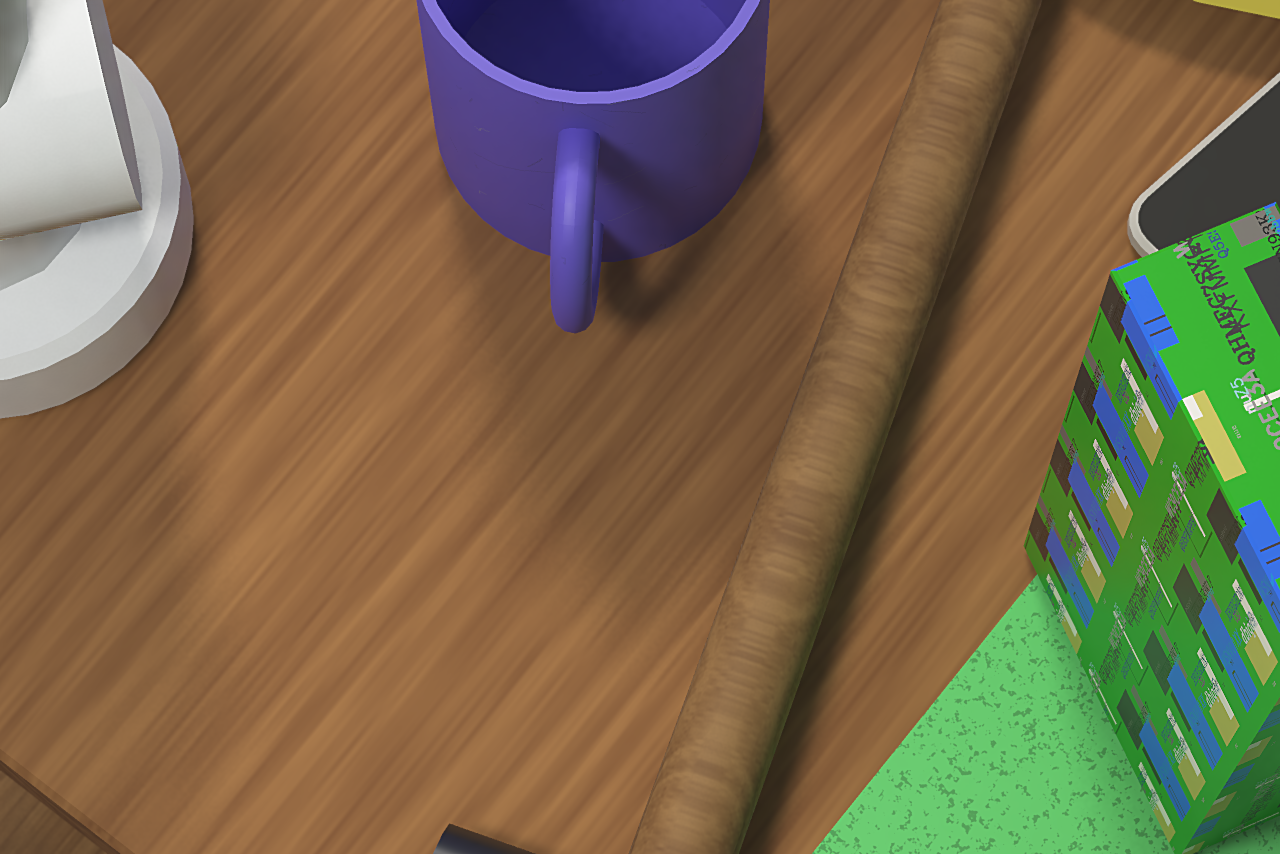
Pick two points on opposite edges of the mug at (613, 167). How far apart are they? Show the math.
Actual size ≈ 7.8 cm
Edges: (445, 167), (750, 167)
Size in the image = 750 - 445 = 305 px
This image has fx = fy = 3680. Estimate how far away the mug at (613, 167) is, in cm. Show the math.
Distance from the camera = focal length · actual size / size in the image = 3680 · 7.8 / 305 = 94.1 cm
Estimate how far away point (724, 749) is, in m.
0.882
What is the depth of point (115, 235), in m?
0.916
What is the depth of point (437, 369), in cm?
94.1
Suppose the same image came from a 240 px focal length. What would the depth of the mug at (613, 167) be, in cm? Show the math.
Distance from the camera = focal length · actual size / size in the image = 240 · 7.8 / 305 = 6.1 cm
